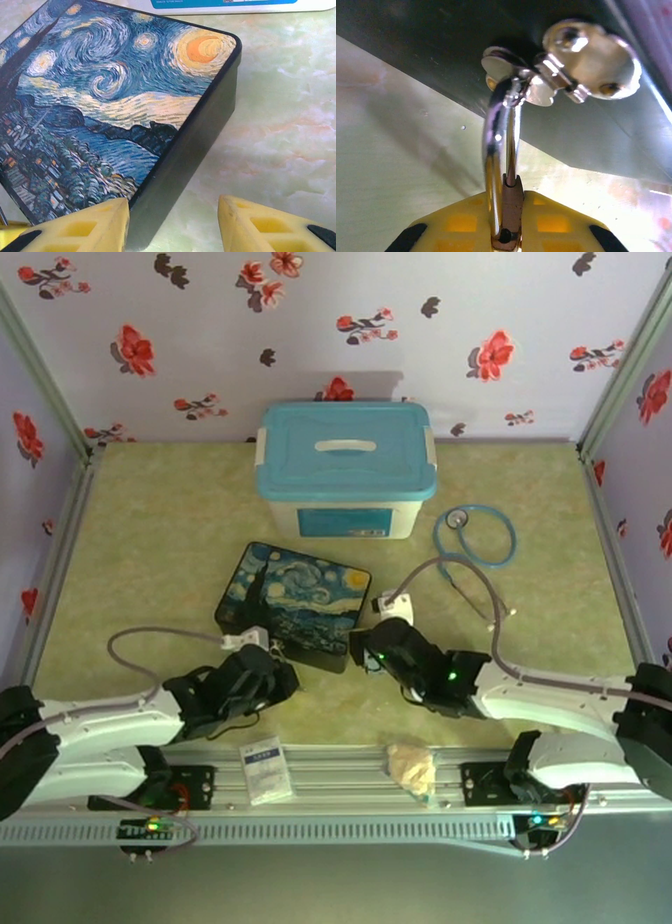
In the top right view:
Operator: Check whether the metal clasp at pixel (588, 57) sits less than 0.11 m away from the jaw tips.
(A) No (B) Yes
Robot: B
